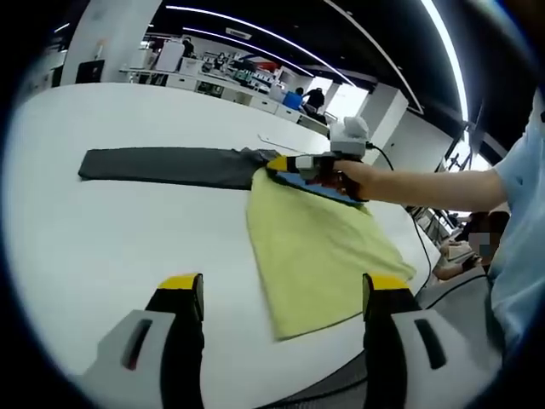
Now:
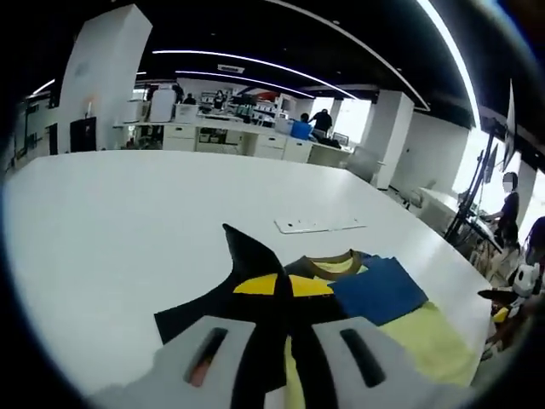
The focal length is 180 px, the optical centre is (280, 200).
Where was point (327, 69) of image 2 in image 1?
[332, 52]
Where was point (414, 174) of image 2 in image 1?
[394, 166]
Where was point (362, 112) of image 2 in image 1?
[357, 99]
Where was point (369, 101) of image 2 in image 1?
[366, 91]
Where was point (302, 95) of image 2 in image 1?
[302, 72]
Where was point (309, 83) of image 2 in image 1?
[311, 62]
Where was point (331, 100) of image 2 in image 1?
[330, 82]
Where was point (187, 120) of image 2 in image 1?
[191, 73]
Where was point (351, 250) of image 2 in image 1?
hidden
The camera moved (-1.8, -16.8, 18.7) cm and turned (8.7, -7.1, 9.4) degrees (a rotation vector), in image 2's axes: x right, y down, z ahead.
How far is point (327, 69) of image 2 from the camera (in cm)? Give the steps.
Same point in image 1: (332, 52)
Lens distortion: too large to triangulate
Estimated depth ≈ 353.5 cm
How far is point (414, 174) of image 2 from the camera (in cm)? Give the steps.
Same point in image 1: (394, 166)
Lens distortion: too large to triangulate
Estimated depth ≈ 372.3 cm
